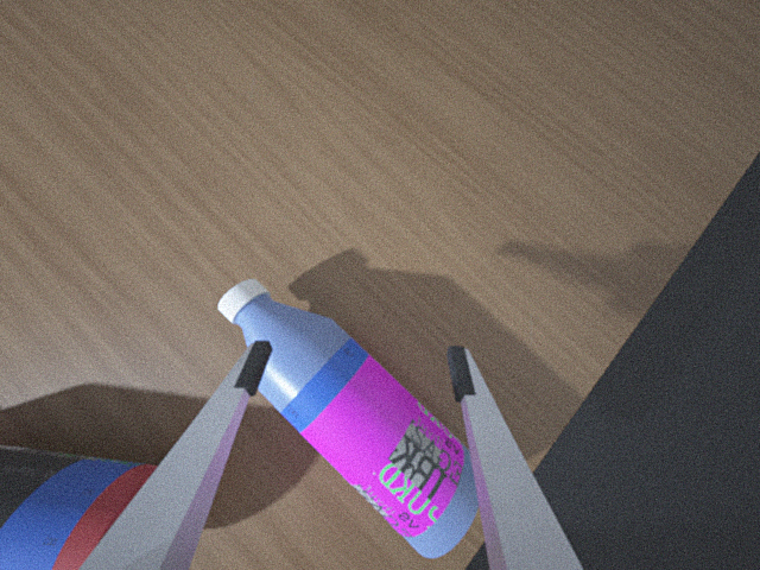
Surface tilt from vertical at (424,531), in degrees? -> 65
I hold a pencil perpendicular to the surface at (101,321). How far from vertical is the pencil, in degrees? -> 0
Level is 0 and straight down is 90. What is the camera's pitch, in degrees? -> 81
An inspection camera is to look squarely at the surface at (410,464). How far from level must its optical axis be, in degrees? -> 78
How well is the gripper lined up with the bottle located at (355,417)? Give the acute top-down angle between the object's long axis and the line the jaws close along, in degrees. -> 41
